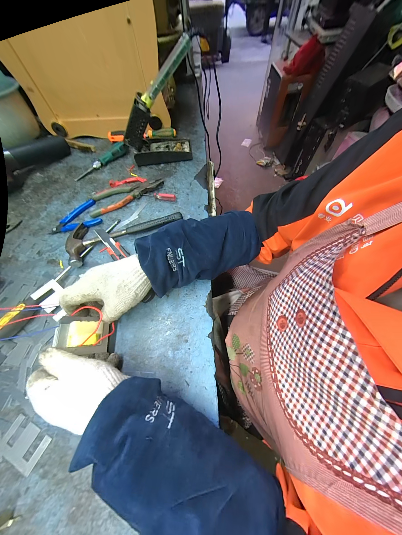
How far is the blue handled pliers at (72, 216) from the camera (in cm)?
42.6
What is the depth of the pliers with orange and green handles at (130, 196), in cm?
45.2
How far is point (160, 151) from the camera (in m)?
0.497
